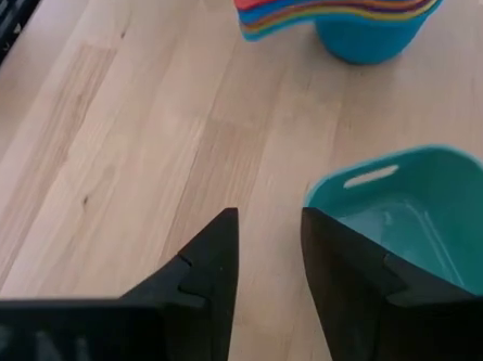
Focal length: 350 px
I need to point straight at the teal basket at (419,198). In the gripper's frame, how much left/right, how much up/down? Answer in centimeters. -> 10.3 right, 4.2 down
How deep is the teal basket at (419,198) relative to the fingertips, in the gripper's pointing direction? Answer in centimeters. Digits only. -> 10.9
